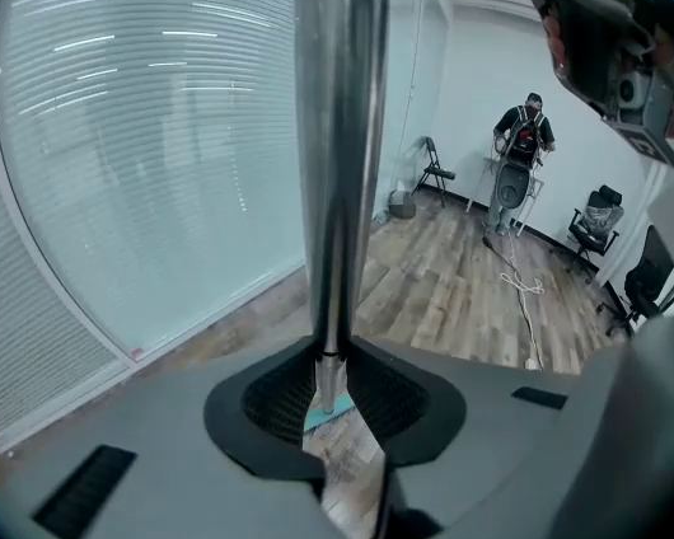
> Give the depth of point (x=483, y=144) relative to the camera.
approx. 170.7 centimeters
> What's the z-distance of point (x=291, y=107) from the camera?
approx. 52.9 centimeters
> What is the Euclidean distance between point (x=448, y=272) and point (x=483, y=144)?
approx. 193.8 centimeters
> Quick one: depth of point (x=229, y=129)?
approx. 42.2 centimeters
> Who is nearer to the camera, point (x=502, y=240) or point (x=220, y=132)?
point (x=220, y=132)
> How far off is point (x=406, y=281) from whoever took this picture?
approx. 104.4 centimeters
